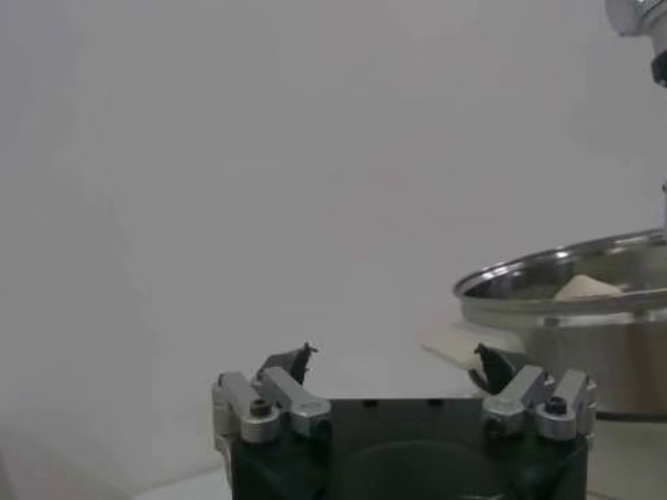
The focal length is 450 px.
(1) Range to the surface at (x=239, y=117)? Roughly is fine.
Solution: ~66 centimetres
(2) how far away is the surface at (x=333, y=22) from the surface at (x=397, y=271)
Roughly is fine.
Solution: ~38 centimetres
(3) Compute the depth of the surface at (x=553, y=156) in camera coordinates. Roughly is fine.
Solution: ~70 centimetres
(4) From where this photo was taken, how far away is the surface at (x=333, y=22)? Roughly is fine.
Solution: ~67 centimetres
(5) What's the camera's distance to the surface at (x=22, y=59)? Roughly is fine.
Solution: ~62 centimetres
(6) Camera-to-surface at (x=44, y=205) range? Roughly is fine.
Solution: ~64 centimetres
